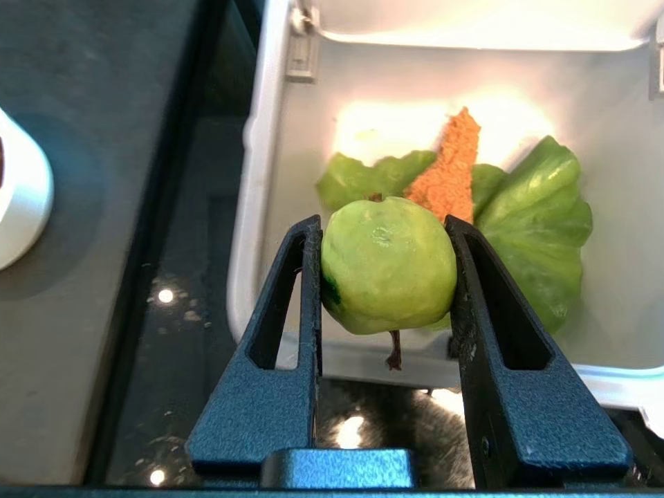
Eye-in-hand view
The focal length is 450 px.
The estimated depth of the spot at pixel (x=620, y=245) from the camera is 18.7cm.
A string stretched from the spot at pixel (x=550, y=365) to the spot at pixel (x=573, y=38) would measure 14.7cm.
Of the spot at pixel (x=194, y=347) and the spot at pixel (x=550, y=365), the one in front from the camera's view is the spot at pixel (x=550, y=365).
Seen from the camera, of the spot at pixel (x=573, y=38) and the spot at pixel (x=81, y=159) the further one is the spot at pixel (x=81, y=159).
